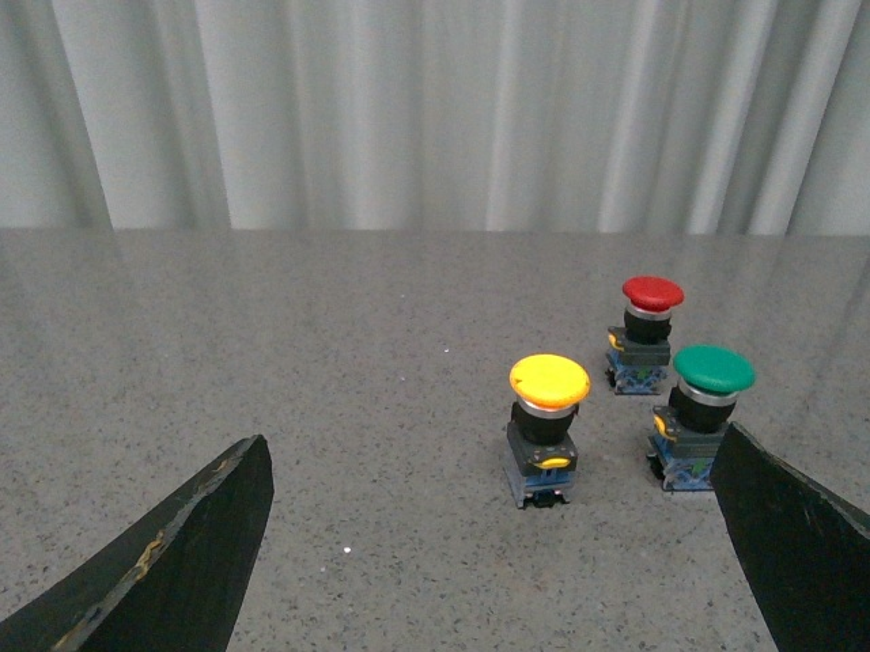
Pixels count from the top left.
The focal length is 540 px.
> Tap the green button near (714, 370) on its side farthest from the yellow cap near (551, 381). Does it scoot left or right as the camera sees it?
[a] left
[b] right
a
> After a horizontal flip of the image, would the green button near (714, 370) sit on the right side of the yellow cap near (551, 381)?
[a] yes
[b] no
b
